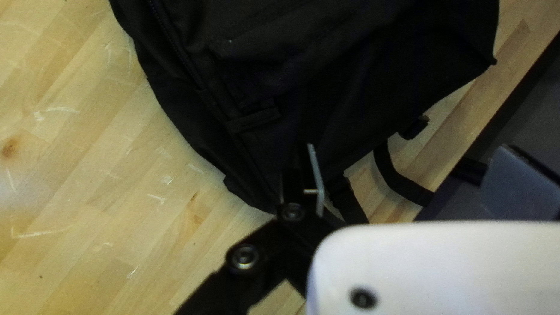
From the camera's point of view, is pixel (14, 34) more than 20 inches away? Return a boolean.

False

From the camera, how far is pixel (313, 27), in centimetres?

22.3 centimetres, roughly.

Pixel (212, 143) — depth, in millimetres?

Somewhere near 306 millimetres.

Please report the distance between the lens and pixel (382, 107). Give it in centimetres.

It's roughly 30.2 centimetres from the lens.

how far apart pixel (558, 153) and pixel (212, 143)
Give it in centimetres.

It's about 58.6 centimetres.

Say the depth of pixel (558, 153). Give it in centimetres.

Approximately 54.3 centimetres.

